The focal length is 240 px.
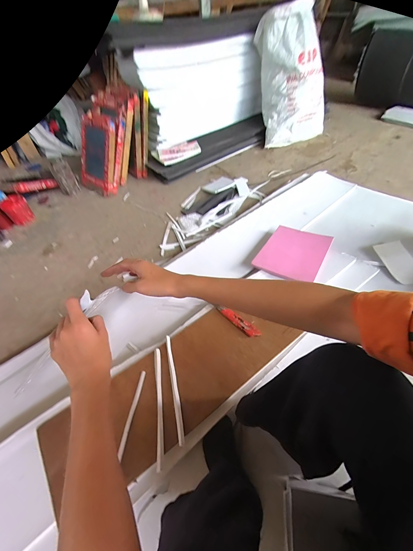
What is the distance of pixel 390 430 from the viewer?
30.7 cm

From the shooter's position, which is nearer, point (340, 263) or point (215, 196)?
point (340, 263)

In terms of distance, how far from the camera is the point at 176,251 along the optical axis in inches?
44.43

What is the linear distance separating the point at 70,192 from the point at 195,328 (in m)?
1.33

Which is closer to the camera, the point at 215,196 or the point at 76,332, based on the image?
the point at 76,332

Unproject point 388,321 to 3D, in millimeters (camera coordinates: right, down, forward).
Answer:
(173, 44, 228)

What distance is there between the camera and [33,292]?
3.364 feet

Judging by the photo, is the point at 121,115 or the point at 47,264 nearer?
the point at 47,264

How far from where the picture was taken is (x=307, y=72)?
4.879 ft

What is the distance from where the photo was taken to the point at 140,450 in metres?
0.54

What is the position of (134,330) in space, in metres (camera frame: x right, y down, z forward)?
(-0.223, 0.169, 0.748)

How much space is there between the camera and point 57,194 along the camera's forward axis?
61.25 inches

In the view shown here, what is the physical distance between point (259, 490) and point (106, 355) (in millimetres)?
451

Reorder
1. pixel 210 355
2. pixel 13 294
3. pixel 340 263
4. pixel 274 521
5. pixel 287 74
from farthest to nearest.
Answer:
pixel 287 74
pixel 13 294
pixel 340 263
pixel 210 355
pixel 274 521

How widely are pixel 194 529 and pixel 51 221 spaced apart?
4.951 ft

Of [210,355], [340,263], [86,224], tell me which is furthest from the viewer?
[86,224]

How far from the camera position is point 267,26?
142.8cm

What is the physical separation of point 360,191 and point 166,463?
1365 millimetres

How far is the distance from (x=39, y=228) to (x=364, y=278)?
1.58 metres

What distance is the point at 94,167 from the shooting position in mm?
1449

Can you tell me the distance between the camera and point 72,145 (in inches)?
78.52

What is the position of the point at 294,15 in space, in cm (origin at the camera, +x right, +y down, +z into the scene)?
(49.5, -146.5, 136.3)

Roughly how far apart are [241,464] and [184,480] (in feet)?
0.41
